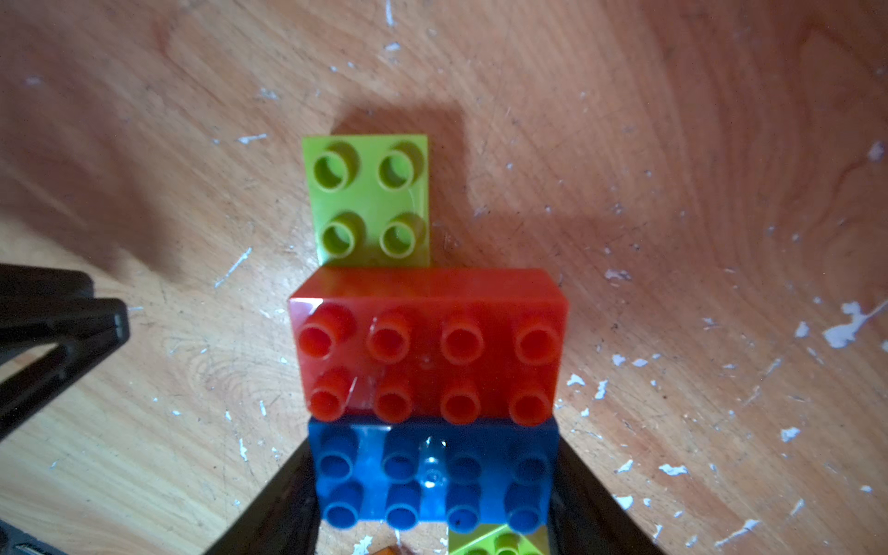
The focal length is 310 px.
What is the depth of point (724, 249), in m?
0.101
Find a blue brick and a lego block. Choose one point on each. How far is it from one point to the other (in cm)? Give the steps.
Blue brick: at (417, 471), depth ≈ 8.2 cm
Lego block: at (365, 172), depth ≈ 8.1 cm
Offset across the image ≈ 7.4 cm
Depth offset = 8.2 - 8.1 = 0.1 cm
Total distance = sqrt(offset across the image^2 + depth offset^2) = sqrt(7.4^2 + 0.1^2) = 7.4 cm
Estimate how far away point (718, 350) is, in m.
0.114
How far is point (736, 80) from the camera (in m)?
0.086
